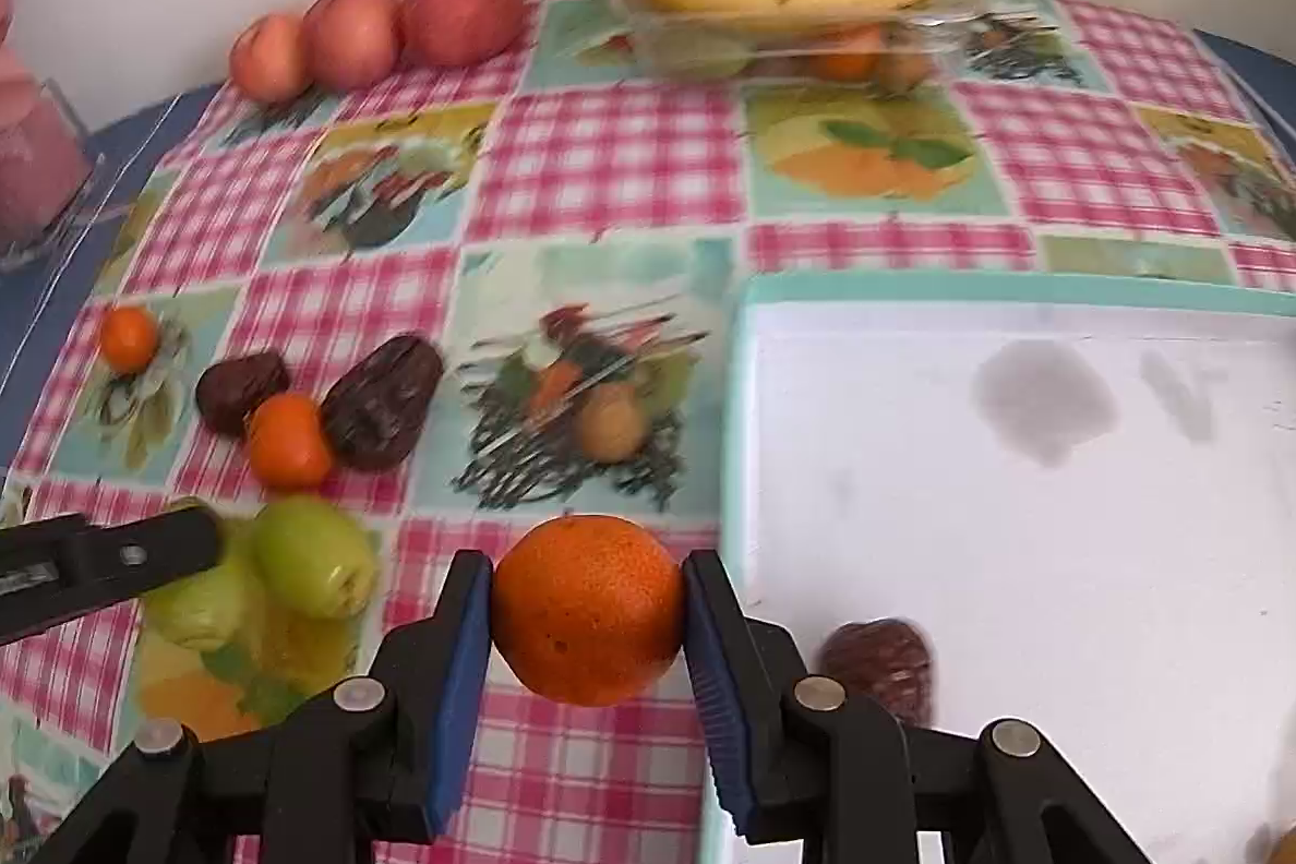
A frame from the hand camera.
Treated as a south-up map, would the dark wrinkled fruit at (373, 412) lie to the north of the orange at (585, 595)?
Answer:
No
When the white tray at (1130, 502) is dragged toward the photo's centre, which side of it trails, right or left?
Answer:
Right
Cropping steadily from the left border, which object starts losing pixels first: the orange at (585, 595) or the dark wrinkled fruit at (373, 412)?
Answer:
The dark wrinkled fruit
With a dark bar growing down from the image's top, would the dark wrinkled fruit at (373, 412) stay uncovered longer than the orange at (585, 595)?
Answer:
No
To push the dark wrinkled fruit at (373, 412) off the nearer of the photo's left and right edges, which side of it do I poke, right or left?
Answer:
Right
